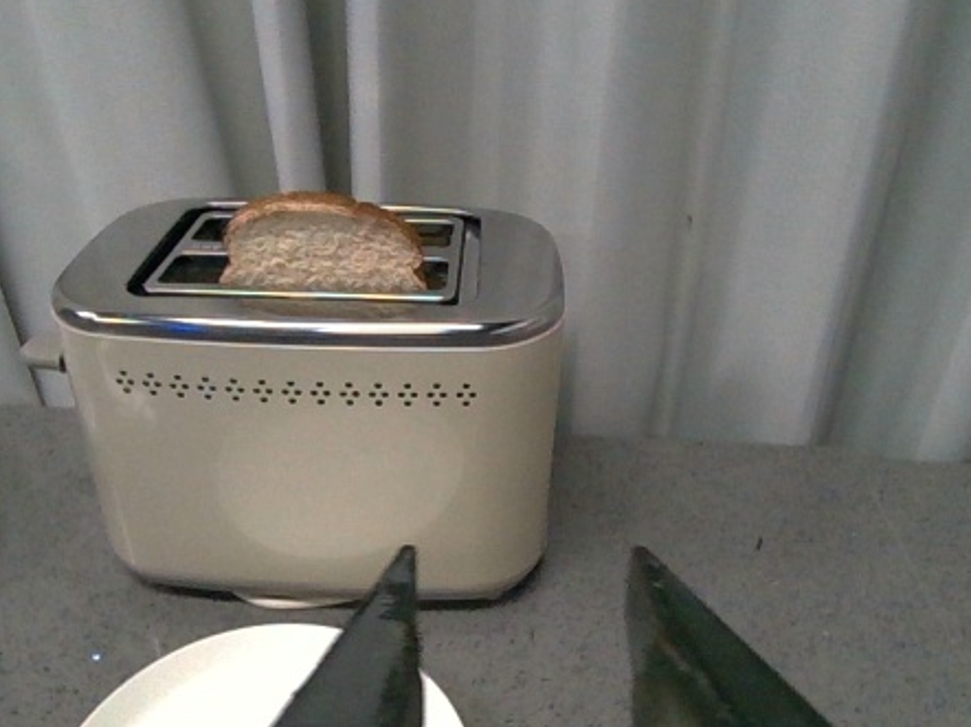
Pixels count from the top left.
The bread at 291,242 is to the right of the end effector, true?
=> No
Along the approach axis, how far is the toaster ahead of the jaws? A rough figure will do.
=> 271 mm
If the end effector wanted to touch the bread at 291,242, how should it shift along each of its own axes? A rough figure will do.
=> Left: 74 mm / down: 80 mm / forward: 302 mm
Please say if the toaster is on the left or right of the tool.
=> Left
